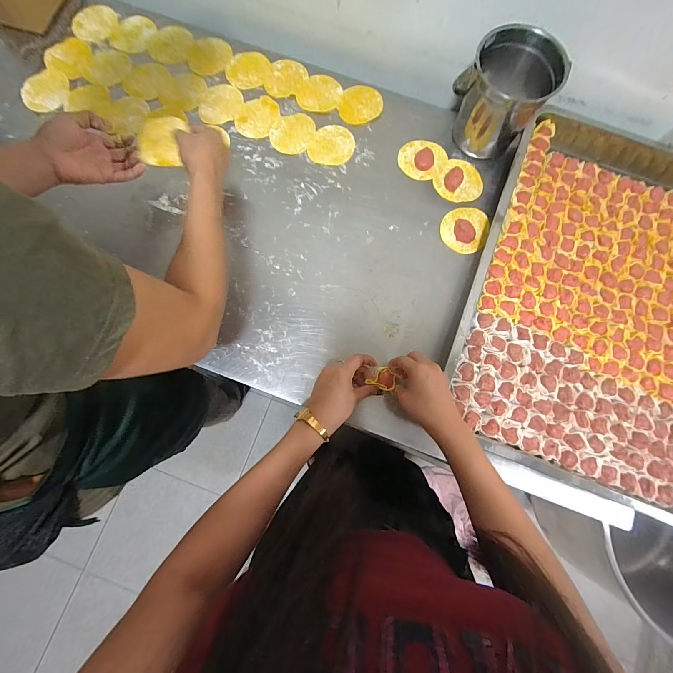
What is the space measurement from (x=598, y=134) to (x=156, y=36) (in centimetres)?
83.4

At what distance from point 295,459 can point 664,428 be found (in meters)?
0.52

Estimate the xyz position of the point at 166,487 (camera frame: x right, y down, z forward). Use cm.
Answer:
(-58.4, 51.8, 110.3)

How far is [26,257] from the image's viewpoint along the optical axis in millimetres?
173

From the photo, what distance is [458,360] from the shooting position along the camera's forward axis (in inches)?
18.58

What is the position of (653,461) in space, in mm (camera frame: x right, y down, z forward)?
(446, 176, 451)

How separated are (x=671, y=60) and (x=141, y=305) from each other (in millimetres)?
781

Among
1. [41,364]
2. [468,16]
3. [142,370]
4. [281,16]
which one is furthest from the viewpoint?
[281,16]

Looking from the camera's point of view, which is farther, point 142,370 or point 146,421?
point 146,421

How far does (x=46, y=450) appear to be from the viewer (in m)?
0.31

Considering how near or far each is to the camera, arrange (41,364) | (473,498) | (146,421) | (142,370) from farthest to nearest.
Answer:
1. (146,421)
2. (473,498)
3. (142,370)
4. (41,364)

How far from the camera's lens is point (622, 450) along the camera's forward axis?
0.45 m

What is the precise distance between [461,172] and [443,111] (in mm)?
168

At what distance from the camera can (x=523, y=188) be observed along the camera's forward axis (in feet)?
1.74

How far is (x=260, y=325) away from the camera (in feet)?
1.67

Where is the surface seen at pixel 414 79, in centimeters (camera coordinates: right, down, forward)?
(14.8, -48.7, 60.8)

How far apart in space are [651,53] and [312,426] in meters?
0.73

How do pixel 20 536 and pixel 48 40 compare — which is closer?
pixel 20 536

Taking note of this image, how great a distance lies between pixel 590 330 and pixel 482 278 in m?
0.18

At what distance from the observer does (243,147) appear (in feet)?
1.87

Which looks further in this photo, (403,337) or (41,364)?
(403,337)

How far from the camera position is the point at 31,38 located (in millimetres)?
588

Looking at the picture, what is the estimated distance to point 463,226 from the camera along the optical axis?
1.750 ft
